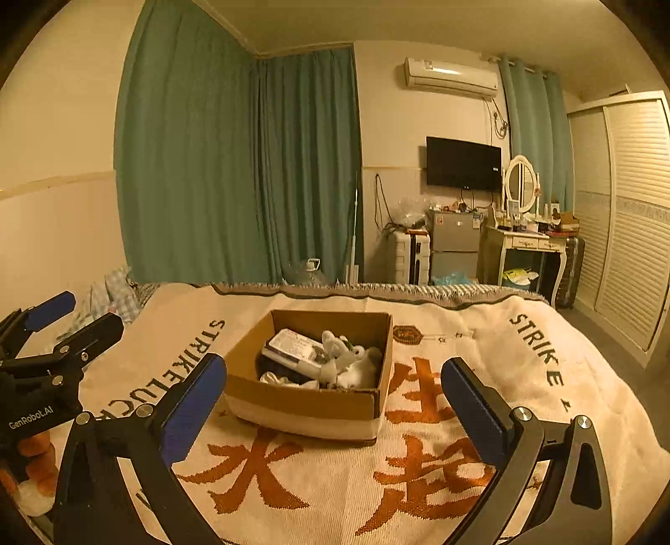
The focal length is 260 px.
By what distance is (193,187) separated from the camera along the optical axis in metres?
1.256

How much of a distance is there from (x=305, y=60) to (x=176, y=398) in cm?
271.9

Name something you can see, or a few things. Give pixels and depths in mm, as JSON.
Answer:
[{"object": "cardboard box", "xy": [310, 402], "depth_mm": 267}, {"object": "blanket", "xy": [544, 377], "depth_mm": 268}, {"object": "white plush toy", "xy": [356, 364], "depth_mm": 379}, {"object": "flat printed packet", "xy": [295, 345], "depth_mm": 410}]

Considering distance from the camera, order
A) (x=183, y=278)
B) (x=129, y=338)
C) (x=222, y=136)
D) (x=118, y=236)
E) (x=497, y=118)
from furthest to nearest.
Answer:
(x=497, y=118) → (x=222, y=136) → (x=183, y=278) → (x=118, y=236) → (x=129, y=338)

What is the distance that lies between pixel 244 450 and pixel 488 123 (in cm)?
259.2

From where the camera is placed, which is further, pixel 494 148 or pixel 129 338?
pixel 494 148

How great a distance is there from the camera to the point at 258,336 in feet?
1.363

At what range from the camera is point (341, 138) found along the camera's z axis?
6.535 ft

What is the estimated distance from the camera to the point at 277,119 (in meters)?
1.983

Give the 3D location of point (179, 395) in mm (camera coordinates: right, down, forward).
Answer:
(-55, 40, 72)

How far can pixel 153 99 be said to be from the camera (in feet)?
2.515

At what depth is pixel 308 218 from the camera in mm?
2245

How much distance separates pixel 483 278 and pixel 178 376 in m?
2.129

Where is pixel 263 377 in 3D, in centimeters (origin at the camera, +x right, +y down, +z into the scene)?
(-11.9, 15.8, 39.4)

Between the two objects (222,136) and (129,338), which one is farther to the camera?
(222,136)

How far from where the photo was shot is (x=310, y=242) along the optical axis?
2.324m

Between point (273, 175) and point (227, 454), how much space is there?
2249 millimetres

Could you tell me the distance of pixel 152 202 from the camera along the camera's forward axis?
0.956 metres
